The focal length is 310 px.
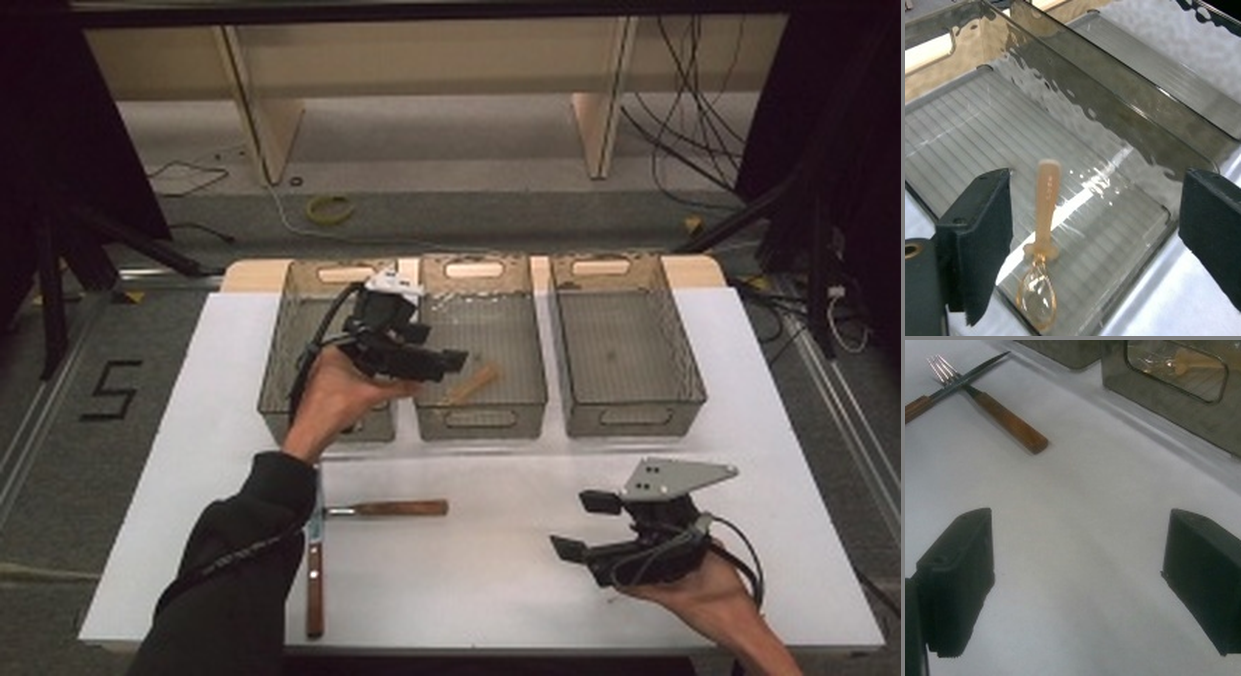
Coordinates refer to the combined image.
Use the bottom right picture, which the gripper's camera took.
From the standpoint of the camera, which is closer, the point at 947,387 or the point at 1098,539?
the point at 1098,539

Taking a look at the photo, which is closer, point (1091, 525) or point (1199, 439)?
point (1091, 525)

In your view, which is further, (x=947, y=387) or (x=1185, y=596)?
(x=947, y=387)

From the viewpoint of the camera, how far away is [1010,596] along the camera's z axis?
0.174 meters

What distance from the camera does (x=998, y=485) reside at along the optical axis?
0.227 meters

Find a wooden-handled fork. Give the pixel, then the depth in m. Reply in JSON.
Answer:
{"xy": [1006, 417], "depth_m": 0.262}

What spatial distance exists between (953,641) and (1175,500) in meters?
0.169

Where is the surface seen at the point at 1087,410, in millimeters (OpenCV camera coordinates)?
(12, -85, 268)

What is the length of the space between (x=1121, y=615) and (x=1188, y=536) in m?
0.087

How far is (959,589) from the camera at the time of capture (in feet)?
0.213

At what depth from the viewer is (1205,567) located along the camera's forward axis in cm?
8.3

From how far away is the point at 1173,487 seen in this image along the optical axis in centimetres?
20.9

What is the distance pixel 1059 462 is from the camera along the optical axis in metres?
0.234

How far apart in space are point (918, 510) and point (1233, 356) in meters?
0.228

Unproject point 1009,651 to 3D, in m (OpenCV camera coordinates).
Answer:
(-0.033, 0.075, 0.156)

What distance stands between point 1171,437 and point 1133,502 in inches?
2.73

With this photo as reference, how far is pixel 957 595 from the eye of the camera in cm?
6.5

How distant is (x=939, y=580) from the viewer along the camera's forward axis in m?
0.063
